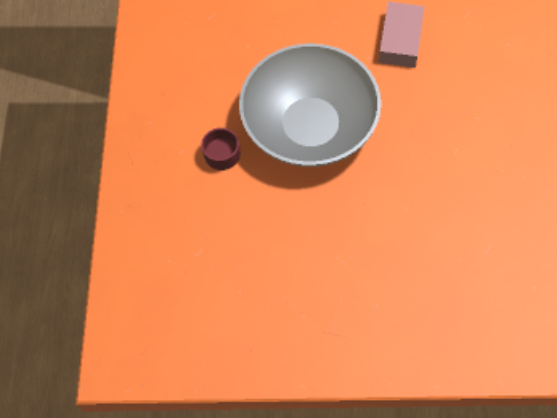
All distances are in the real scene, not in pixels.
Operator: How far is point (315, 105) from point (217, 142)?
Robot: 104mm
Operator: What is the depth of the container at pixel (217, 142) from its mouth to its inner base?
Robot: 16mm
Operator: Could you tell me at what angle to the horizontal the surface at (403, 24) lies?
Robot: 0°
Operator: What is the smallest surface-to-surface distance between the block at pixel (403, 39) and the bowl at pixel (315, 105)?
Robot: 35mm
